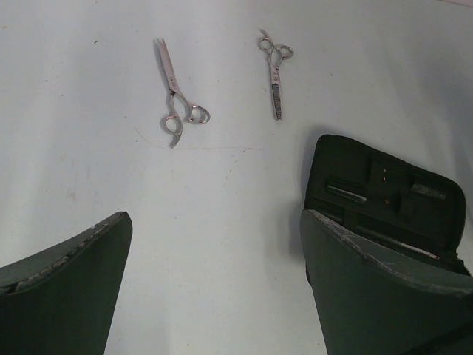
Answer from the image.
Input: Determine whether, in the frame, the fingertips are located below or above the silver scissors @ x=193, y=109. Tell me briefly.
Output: In the frame, the fingertips are below the silver scissors @ x=193, y=109.
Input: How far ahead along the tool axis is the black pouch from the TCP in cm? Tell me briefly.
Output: Around 15.8 centimetres forward.
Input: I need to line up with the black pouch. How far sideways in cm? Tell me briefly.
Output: It comes to 23.6 centimetres right.
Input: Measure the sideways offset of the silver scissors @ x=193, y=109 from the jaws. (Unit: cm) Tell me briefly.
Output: From here, 3.0 centimetres left.
